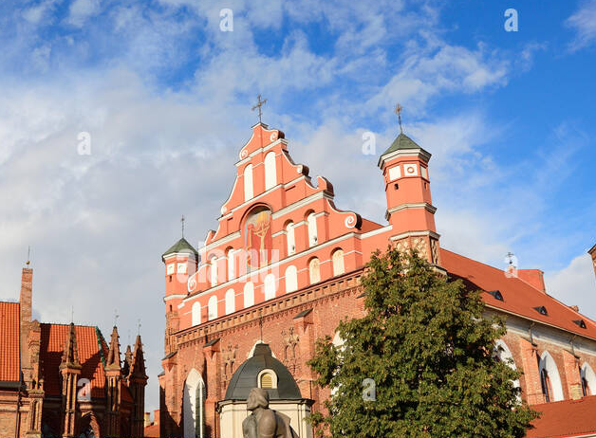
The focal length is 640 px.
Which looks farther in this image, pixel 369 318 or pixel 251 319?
pixel 251 319

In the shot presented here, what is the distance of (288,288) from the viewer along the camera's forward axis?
115 feet

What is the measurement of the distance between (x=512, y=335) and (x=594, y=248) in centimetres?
3063

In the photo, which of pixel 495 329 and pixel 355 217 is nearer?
pixel 495 329

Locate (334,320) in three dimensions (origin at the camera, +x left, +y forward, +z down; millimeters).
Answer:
(-1799, 32079, 5156)

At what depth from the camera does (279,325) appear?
34.4 metres

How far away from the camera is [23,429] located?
1171 inches

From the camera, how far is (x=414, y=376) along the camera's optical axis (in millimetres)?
22888

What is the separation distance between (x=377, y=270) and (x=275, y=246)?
39.5 feet

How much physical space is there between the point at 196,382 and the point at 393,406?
18.4 m

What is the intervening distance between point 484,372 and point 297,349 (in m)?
12.4

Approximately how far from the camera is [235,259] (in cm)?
3821

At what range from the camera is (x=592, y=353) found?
163 feet

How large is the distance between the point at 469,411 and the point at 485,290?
22876mm

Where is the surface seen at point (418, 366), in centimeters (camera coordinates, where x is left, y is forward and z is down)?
(-426, 2293, 530)

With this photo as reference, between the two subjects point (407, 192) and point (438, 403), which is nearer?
point (438, 403)

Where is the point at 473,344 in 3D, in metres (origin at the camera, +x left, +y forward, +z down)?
(-6.39, 23.97, 4.69)

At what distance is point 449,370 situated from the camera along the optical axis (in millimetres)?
23533

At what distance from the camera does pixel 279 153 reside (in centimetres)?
3884

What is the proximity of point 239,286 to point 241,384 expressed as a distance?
25.6ft

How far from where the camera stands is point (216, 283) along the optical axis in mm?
38768
